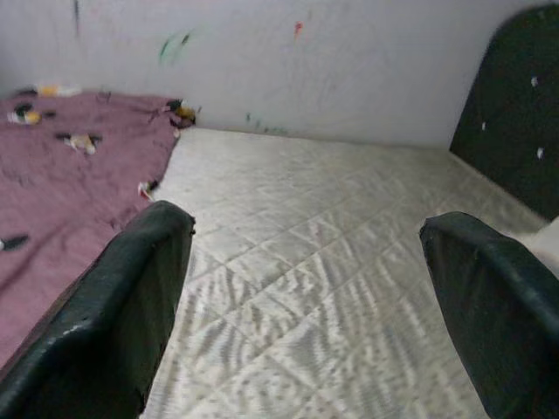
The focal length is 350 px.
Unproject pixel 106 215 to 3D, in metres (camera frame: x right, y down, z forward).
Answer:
(-0.366, 0.019, 0.752)

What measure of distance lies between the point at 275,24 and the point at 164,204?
1.301 metres

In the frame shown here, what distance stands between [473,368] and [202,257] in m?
0.660

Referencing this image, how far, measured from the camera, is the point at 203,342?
0.537 m

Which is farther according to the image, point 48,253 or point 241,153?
point 241,153

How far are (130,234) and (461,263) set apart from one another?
7.4cm

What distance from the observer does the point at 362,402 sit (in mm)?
484

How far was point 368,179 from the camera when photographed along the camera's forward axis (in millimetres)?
1147

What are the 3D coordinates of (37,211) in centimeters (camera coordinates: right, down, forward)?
(-50.1, 1.1, 73.5)

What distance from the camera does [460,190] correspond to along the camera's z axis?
1168mm

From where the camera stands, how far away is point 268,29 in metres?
1.237

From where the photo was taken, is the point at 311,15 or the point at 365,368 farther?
the point at 311,15

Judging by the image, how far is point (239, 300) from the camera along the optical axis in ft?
2.034

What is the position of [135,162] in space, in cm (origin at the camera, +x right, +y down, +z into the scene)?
(-39.5, -11.9, 97.5)

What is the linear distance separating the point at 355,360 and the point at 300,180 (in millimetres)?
618

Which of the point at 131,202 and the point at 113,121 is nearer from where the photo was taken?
the point at 131,202

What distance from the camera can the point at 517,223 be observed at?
1023mm

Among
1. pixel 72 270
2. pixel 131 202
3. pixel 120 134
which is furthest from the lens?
pixel 120 134

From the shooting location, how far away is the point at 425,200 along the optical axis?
1.071 m

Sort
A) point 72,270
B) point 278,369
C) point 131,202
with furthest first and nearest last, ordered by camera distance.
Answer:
point 131,202 → point 72,270 → point 278,369

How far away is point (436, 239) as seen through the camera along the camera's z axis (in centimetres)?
9.5

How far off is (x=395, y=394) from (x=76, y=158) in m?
0.916

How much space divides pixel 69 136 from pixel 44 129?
8.3 centimetres
